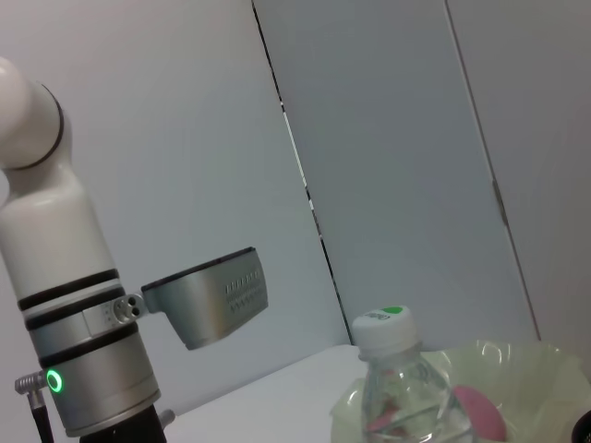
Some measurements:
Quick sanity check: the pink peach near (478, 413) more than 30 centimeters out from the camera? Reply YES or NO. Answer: YES.
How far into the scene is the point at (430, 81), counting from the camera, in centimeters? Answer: Estimated at 59.9 centimeters.
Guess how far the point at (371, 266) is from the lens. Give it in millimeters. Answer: About 809 millimeters from the camera.
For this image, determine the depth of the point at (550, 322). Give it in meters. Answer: Looks like 0.551 meters.
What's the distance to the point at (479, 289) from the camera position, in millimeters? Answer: I'd say 624 millimeters.
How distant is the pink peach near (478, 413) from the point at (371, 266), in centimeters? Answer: approx 37.3 centimeters
